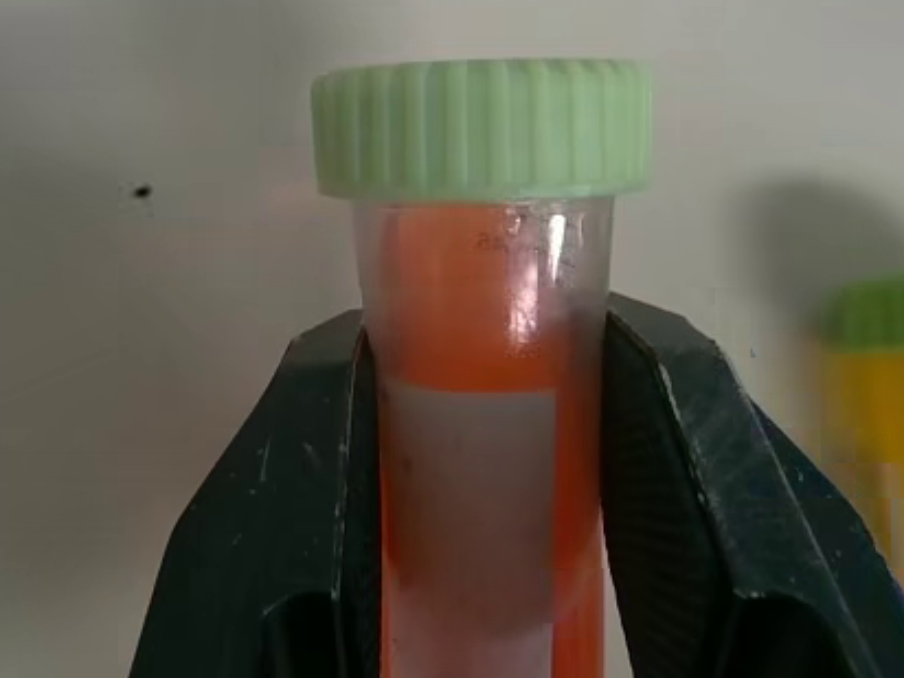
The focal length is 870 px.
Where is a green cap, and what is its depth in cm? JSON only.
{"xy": [483, 130], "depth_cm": 7.5}
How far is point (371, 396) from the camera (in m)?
0.084
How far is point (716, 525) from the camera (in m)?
0.062
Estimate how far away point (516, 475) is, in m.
0.082
